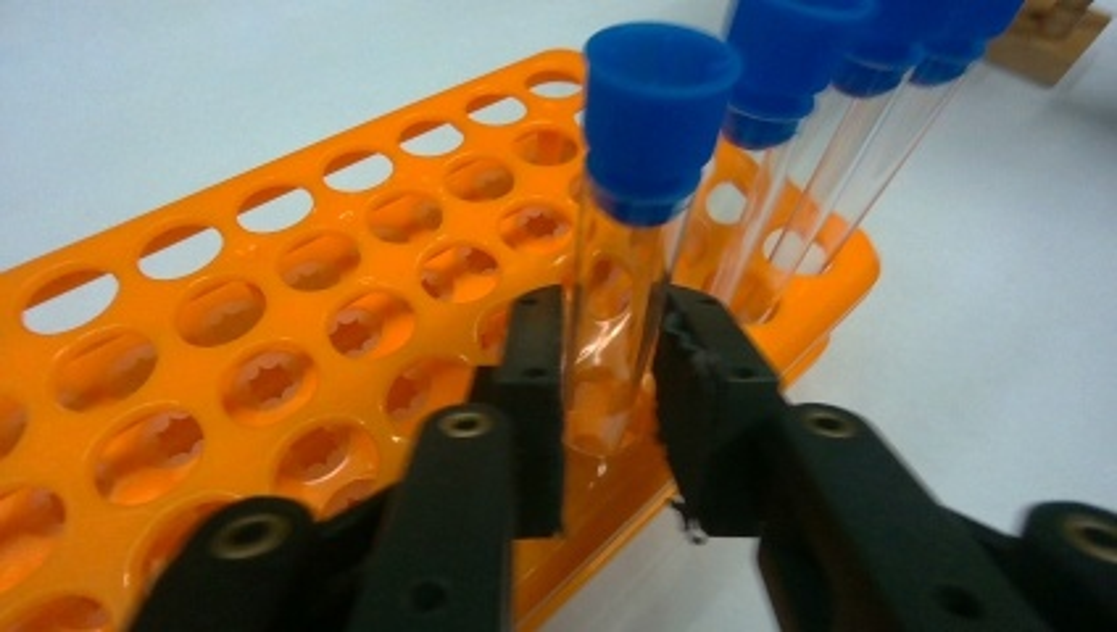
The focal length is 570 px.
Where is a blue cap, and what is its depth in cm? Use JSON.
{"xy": [665, 69], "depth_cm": 5.6}
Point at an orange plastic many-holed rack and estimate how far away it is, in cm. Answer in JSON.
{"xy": [243, 338], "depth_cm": 11.7}
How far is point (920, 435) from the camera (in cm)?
16.7
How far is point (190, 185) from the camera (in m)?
0.21
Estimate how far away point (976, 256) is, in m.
0.21
